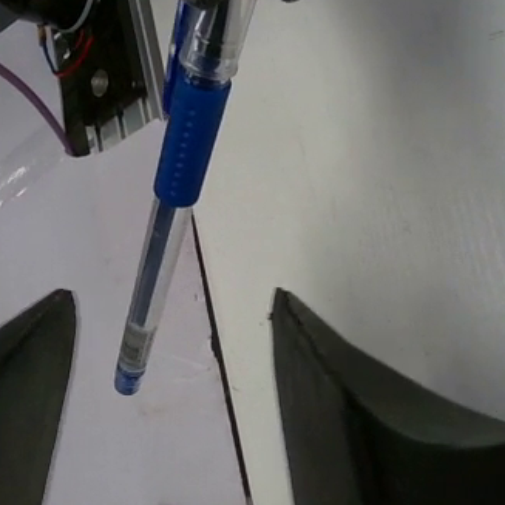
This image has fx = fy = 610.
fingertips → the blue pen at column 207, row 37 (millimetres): 72
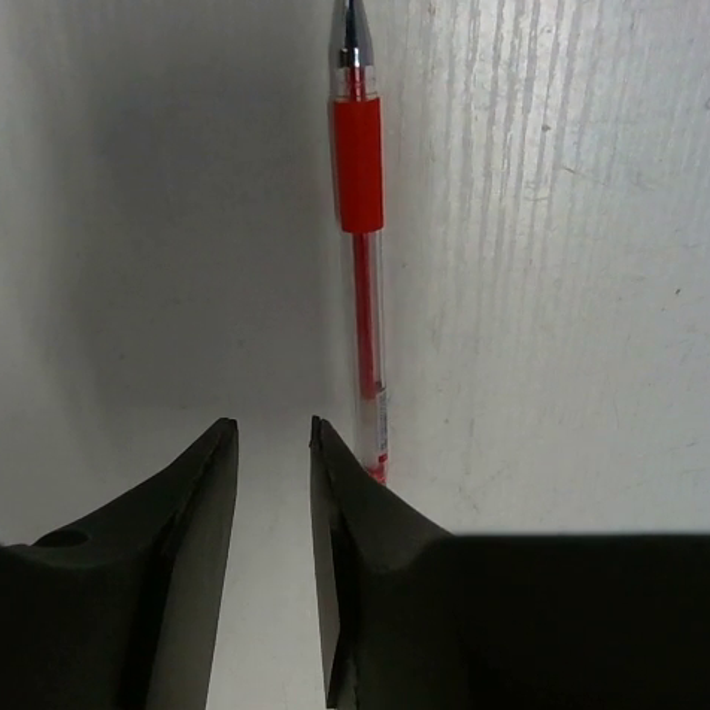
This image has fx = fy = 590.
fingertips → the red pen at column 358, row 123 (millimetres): 77
